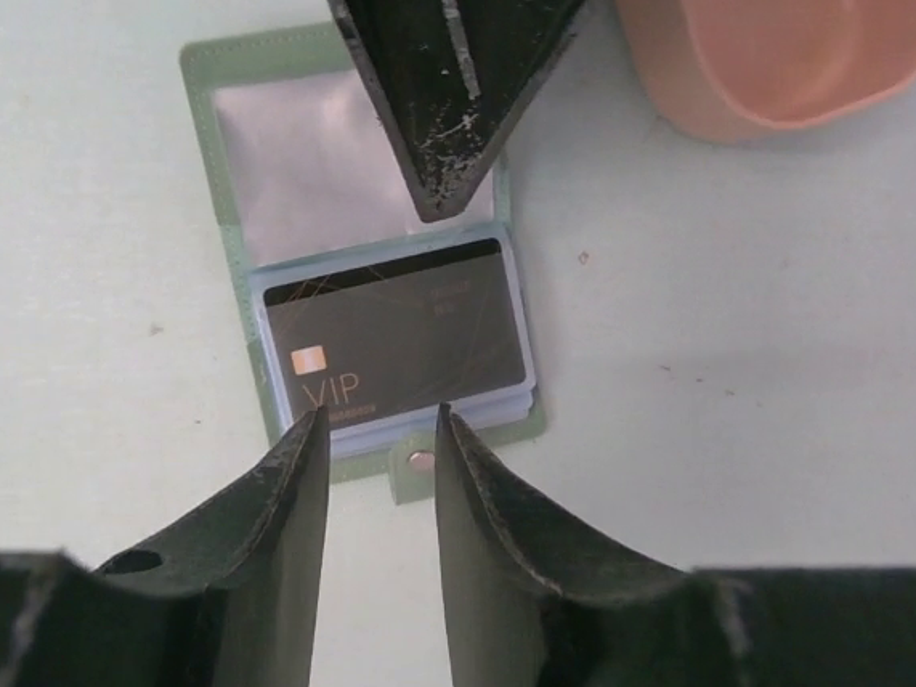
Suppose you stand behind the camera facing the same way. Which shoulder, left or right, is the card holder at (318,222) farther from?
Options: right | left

right

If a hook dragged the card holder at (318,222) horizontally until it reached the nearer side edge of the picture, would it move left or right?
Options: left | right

left

